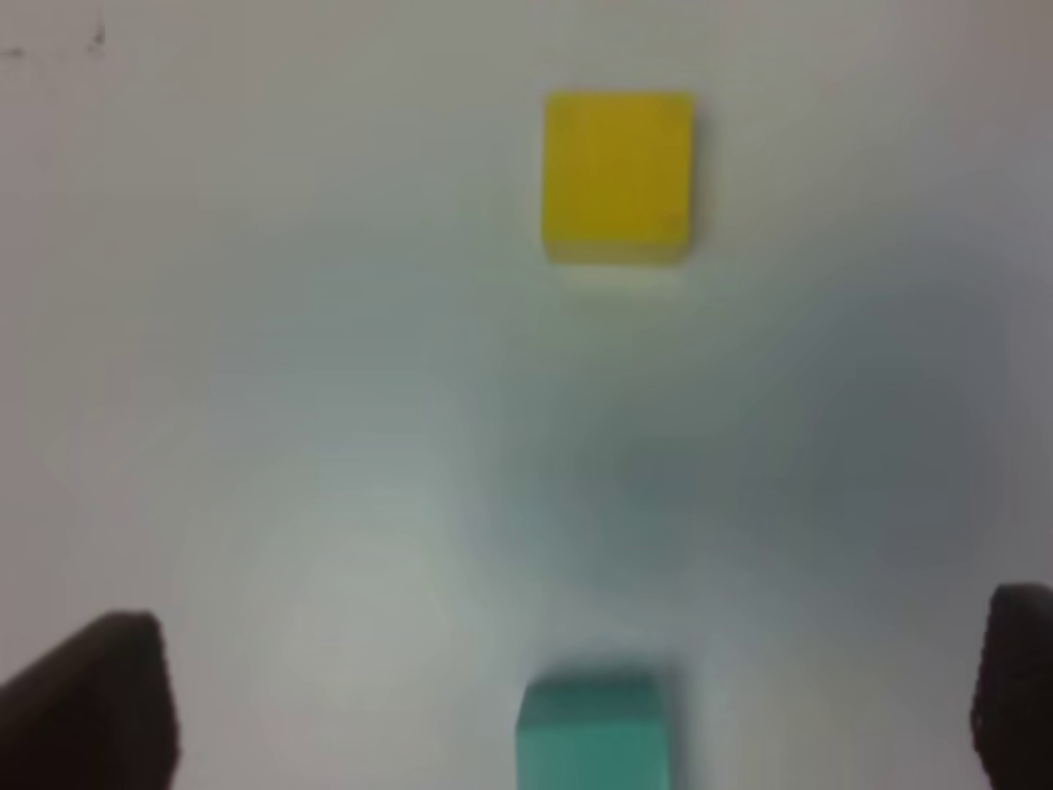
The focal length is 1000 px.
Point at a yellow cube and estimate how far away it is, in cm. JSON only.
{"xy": [619, 176], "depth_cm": 27.3}
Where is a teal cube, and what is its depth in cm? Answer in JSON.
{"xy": [593, 734], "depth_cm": 26.5}
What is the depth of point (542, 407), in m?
0.294
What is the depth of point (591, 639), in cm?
28.6
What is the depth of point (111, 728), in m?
0.104
